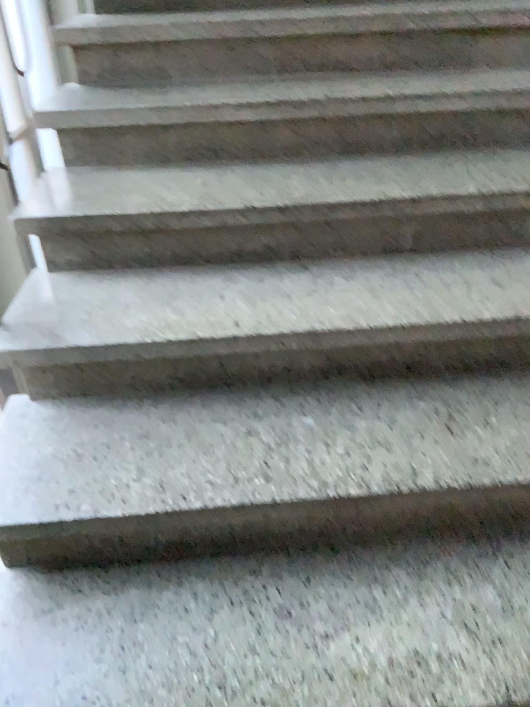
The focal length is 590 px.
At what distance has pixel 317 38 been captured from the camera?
1.78 m

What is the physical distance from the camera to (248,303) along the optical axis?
52.6 inches

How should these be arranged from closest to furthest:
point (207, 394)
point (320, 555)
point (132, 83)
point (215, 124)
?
1. point (320, 555)
2. point (207, 394)
3. point (215, 124)
4. point (132, 83)

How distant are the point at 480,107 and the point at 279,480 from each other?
45.9 inches

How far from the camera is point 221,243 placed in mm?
1465

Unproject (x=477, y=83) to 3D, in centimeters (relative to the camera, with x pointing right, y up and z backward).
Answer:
(61, 75, -169)

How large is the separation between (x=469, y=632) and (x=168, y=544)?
0.56 meters

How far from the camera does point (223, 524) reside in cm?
108

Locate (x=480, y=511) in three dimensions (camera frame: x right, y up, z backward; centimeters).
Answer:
(42, -32, -115)

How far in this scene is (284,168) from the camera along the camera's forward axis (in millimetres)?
1607

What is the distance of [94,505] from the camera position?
3.49 ft

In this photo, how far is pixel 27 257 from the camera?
2.10 meters

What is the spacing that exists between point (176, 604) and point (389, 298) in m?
0.77

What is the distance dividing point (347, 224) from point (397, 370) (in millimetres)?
385

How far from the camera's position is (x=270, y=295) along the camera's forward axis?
1.36 m

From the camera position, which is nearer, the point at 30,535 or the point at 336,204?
the point at 30,535

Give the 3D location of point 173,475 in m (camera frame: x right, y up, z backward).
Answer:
(-0.17, -0.25, -1.13)

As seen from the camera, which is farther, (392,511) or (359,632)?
(392,511)

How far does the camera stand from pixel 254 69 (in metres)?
1.81

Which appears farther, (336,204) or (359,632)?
(336,204)

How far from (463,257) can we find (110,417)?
3.10 ft

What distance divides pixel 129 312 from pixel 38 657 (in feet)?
2.26

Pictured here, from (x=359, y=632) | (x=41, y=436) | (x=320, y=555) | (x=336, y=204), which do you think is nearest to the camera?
(x=359, y=632)
